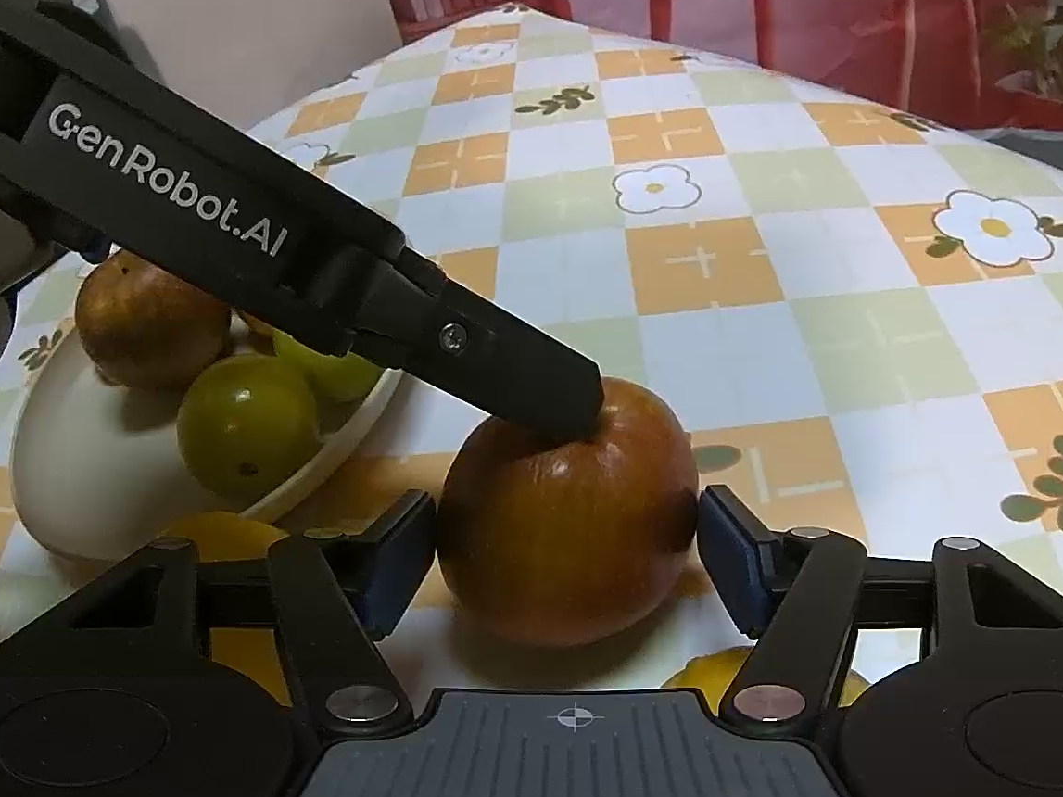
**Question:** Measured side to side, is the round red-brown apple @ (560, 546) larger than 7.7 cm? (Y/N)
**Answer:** N

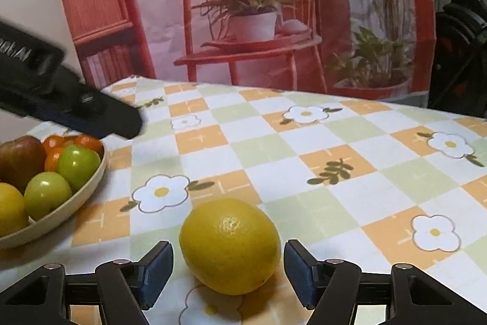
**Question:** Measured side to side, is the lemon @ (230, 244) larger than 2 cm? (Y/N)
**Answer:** Y

